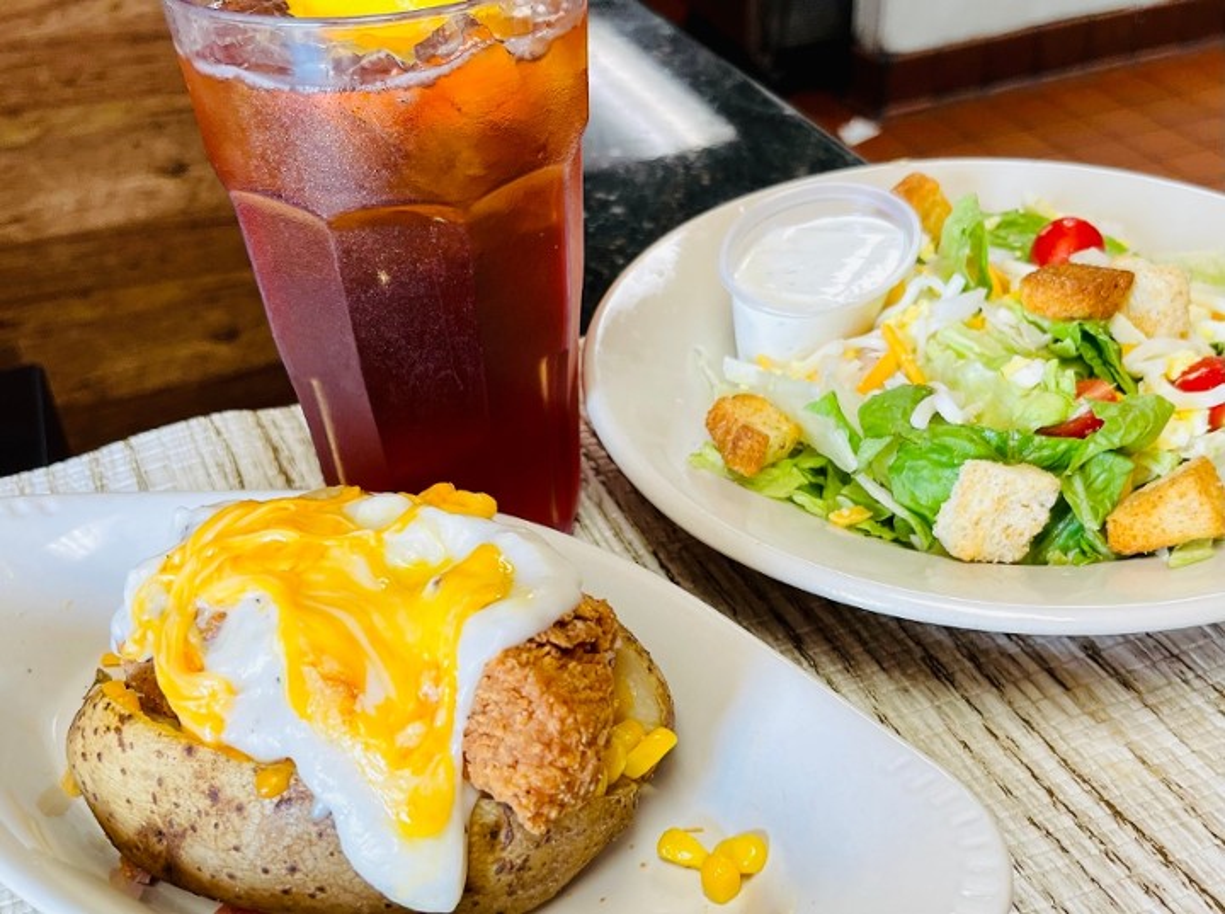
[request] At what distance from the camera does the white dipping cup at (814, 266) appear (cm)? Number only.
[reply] 60.5
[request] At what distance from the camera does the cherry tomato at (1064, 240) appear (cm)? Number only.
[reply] 60.6
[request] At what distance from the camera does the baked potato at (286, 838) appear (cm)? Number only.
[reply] 38.4
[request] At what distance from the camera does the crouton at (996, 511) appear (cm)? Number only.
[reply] 48.6
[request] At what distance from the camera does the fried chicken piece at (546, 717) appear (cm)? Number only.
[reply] 38.2
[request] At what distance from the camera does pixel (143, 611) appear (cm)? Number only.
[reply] 40.8
